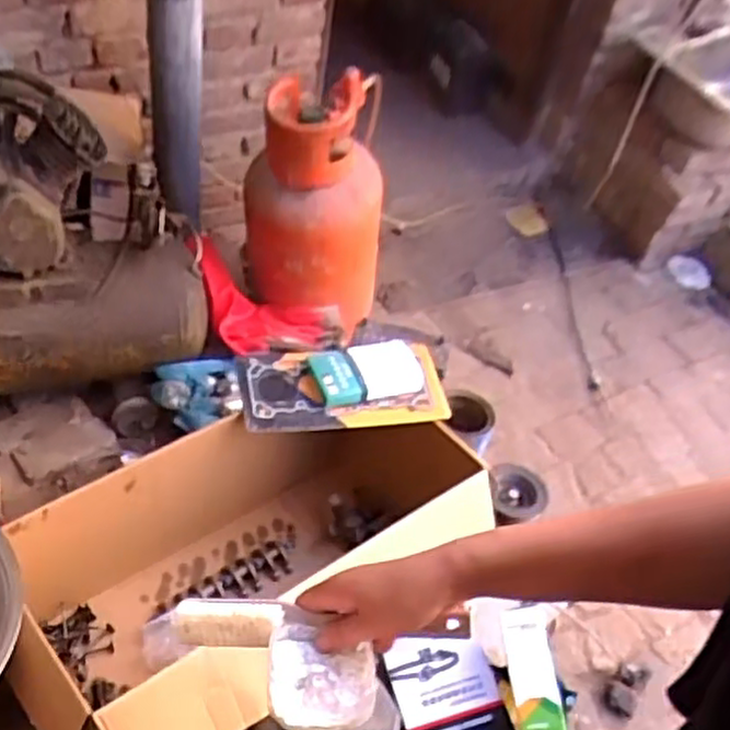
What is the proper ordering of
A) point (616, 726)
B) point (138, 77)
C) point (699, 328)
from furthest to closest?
point (699, 328) → point (138, 77) → point (616, 726)

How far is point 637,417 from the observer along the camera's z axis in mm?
2121

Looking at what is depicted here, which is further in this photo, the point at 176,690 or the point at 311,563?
the point at 311,563

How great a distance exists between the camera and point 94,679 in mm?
1322

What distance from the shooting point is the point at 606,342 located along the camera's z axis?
7.589 feet

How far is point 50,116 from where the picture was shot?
56.47 inches

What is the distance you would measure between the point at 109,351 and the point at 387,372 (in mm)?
586

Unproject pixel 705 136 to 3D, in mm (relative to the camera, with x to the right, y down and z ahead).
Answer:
(910, -576, 2514)

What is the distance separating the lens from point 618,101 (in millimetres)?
2586

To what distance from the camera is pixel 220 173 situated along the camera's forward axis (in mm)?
2178

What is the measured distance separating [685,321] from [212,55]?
1.440 metres

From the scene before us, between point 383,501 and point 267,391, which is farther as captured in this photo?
point 383,501

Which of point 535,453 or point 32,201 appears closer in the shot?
point 32,201

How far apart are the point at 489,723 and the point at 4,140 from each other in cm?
138.9

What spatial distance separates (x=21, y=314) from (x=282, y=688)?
1213mm

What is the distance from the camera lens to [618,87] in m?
2.584

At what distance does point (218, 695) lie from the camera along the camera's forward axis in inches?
44.32

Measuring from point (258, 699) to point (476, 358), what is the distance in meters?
1.225

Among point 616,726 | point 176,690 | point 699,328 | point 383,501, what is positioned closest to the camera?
point 176,690

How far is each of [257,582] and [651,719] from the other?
2.721 ft

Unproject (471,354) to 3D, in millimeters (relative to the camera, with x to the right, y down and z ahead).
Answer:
(264, -2, 2160)

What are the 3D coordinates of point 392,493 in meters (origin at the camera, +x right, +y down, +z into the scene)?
(0.056, 0.298, 1.741)

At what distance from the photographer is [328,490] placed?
5.576ft
